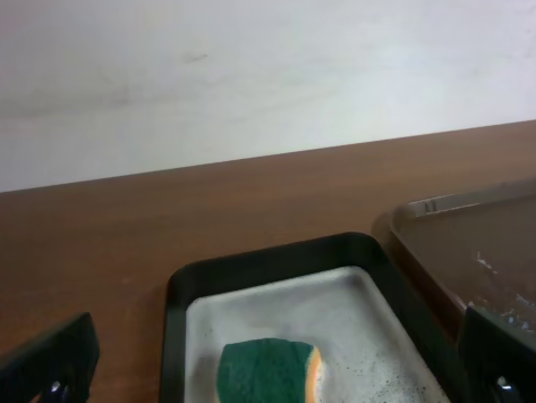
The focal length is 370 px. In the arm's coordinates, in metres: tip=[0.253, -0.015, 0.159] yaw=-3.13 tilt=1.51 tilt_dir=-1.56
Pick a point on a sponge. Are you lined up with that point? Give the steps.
Sponge: at (269, 370)
Where the gripper would land if lowered straight down: below the image
Error right in the image ≈ -0.019 m
Error up in the image ≈ 0.083 m
Image right, in the arm's axes = (cos(yaw), sin(yaw)) = (cos(-3.13), sin(-3.13)) = (-1.000, -0.012)
Image up, in the arm's axes = (-sin(yaw), cos(yaw)) = (0.012, -1.000)
Move = error right × image right + error up × image up = -0.019 × (-1.000, -0.012) + 0.083 × (0.012, -1.000) = (0.020, -0.083) m
New position = tip + move = (0.253, -0.015) + (0.020, -0.083) = (0.273, -0.098) m
Distance to move = √(0.020² + (-0.083)²) = 0.085 m
Lined up (within 0.02 m)? 0.085 ≥ 0.02, so no
